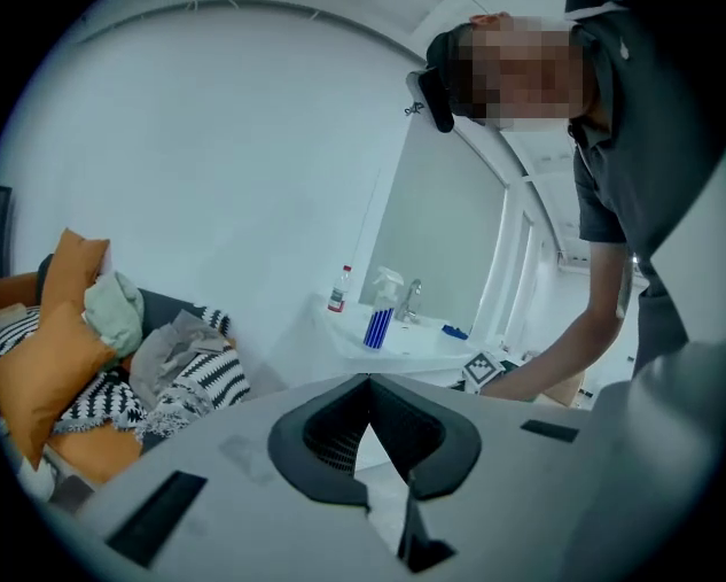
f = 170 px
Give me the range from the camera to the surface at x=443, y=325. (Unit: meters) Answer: About 1.176 meters.
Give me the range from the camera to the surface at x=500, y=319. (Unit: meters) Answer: About 2.059 meters.
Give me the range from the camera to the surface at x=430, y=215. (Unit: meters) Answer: About 1.220 meters.
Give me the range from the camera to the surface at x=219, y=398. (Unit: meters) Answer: About 0.396 meters.
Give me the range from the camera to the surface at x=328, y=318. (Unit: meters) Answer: About 0.613 meters.
